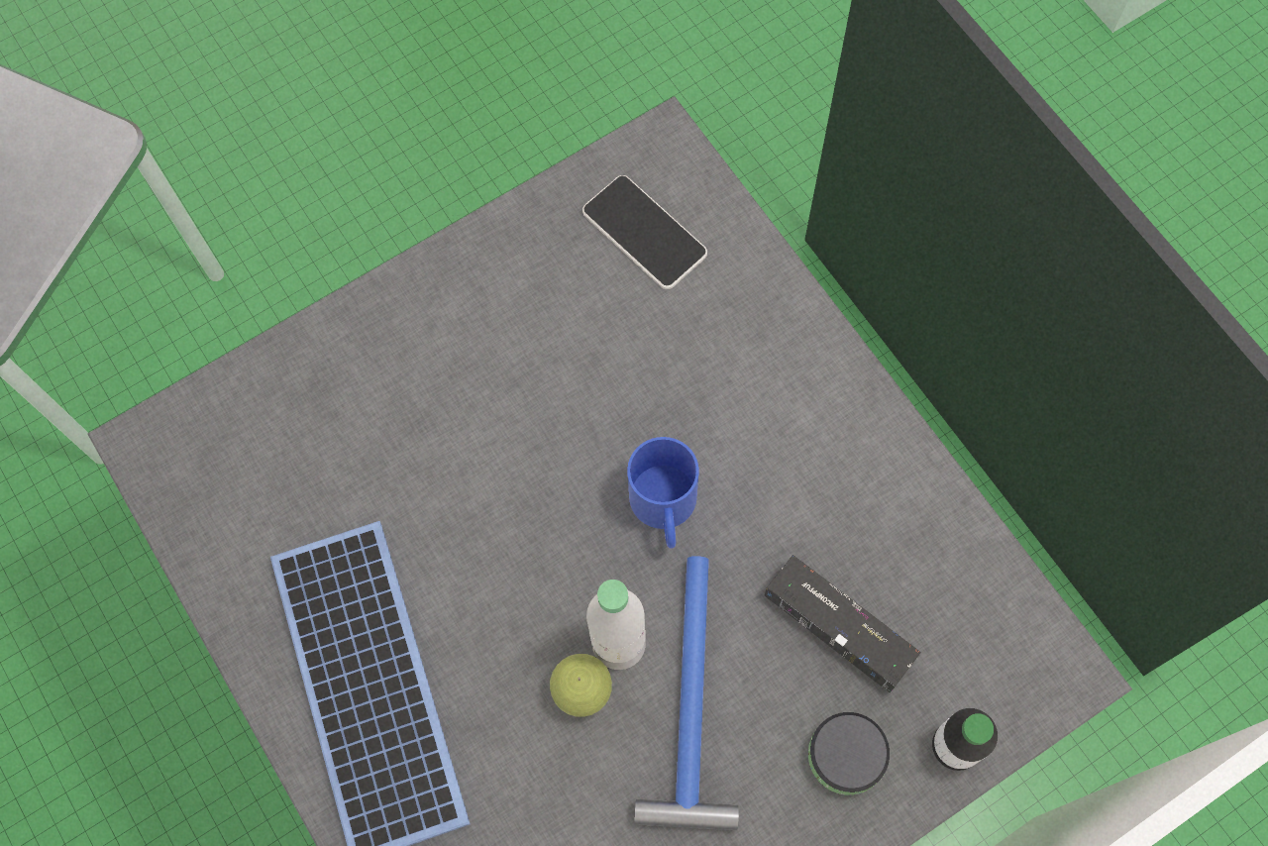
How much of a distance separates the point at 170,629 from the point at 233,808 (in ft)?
1.029

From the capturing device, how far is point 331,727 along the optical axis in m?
1.637

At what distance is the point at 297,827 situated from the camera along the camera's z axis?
7.660 feet

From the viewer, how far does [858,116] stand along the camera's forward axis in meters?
2.194

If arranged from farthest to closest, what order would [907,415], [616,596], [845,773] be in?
[907,415], [845,773], [616,596]

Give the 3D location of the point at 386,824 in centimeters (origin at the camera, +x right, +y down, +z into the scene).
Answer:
(-26.5, 43.1, 160.3)

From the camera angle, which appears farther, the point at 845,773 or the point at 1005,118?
the point at 1005,118

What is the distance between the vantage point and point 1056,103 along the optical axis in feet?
9.060

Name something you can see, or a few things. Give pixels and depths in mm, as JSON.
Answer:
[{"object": "box", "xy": [841, 623], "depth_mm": 1643}]

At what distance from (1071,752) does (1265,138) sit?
119.7 centimetres

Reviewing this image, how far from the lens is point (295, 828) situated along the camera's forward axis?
91.90 inches

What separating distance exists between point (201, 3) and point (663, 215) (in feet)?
4.727

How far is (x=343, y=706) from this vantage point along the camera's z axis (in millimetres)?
1644

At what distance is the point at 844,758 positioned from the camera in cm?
159.8

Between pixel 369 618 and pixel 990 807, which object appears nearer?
pixel 369 618

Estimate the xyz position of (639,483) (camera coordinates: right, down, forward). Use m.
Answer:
(0.006, 0.071, 1.741)

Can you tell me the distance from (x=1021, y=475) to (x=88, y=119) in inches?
60.82

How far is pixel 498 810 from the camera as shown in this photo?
1.620 m
